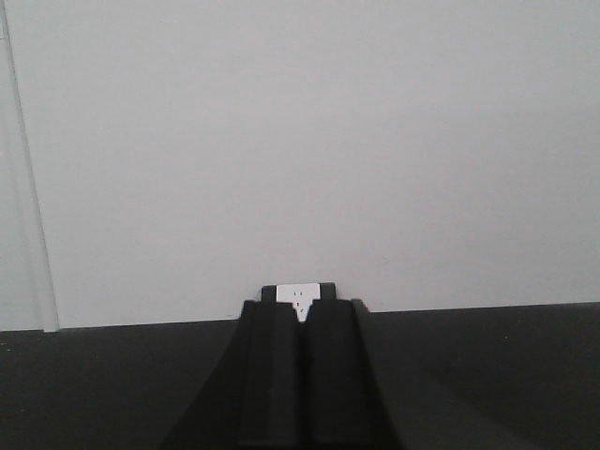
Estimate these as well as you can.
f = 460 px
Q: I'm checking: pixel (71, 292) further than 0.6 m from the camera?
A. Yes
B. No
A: A.
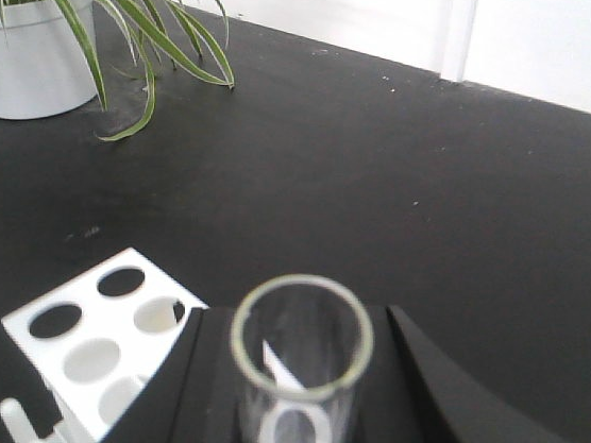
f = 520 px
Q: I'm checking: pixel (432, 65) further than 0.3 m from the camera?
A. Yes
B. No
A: A.
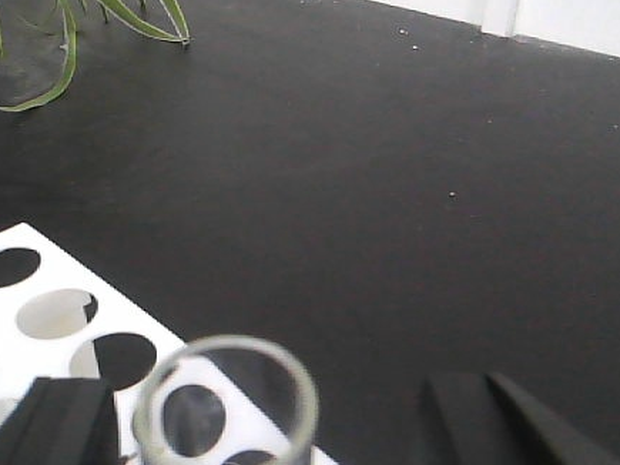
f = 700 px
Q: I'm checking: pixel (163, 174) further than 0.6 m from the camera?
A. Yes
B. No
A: B.
